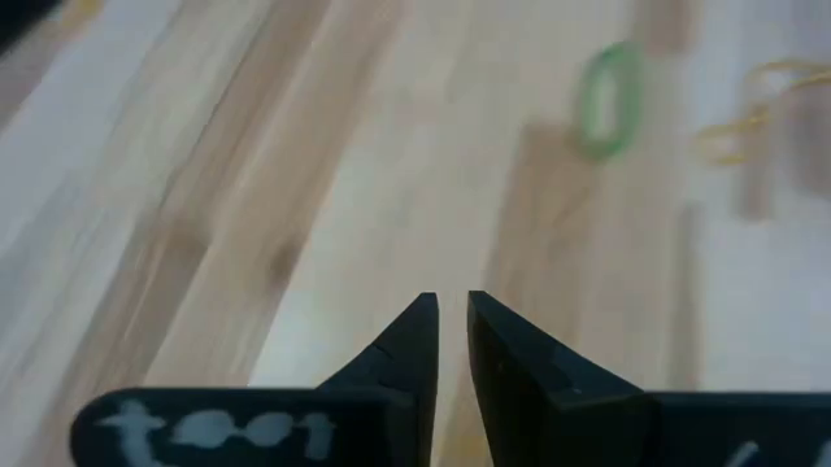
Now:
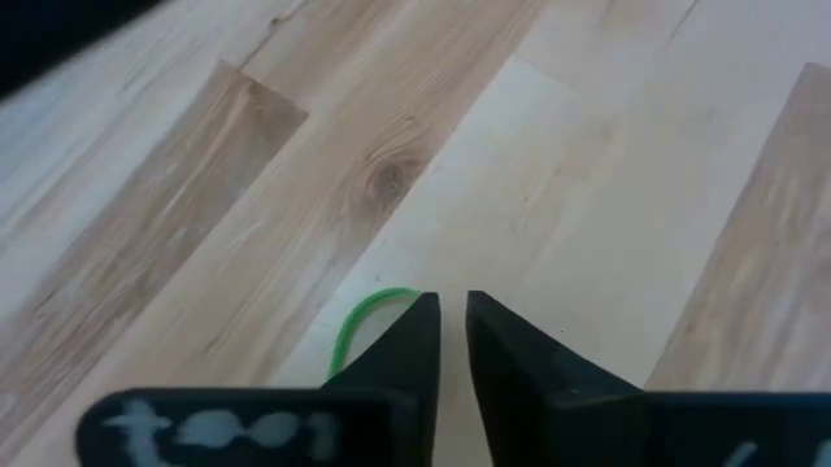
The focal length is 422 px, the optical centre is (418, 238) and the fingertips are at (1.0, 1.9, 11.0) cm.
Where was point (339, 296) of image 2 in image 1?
[266, 350]
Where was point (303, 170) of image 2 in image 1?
[221, 271]
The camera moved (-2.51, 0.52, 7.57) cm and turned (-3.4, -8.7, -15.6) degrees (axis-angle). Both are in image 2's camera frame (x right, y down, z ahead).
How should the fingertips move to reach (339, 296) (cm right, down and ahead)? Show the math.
Same point in image 1: (266, 350)
Lens distortion: small
Without the rotation = (266, 350) rotated by (3.4, 8.7, 15.6) degrees = (316, 286)
Shift in x = 316 - 339 = -23 px
Pixels from centre = 316 - 418 = -102 px
Depth = (focal length × move right - pixels from centre × move ahead) / shift = (422 × (-2.51) - (-102) × 7.57) / (-23) = (-1059.22 - (-772.14)) / (-23) = -287.08 / (-23) = 12.5 cm
Right of the camera = (x - centre x) × depth / focal length = (339 - 418) × 12.5 / 422 = -2.3 cm
Down from the camera = (y - centre y) × depth / focal length = (296 - 238) × 12.5 / 422 = 1.7 cm
Offset = (right, down, depth) - fingertips = (-2.3, 1.7, 12.5) - (1.0, 1.9, 11.0) = (-3.3, -0.2, 1.5) cm
Between the fingers? maybe
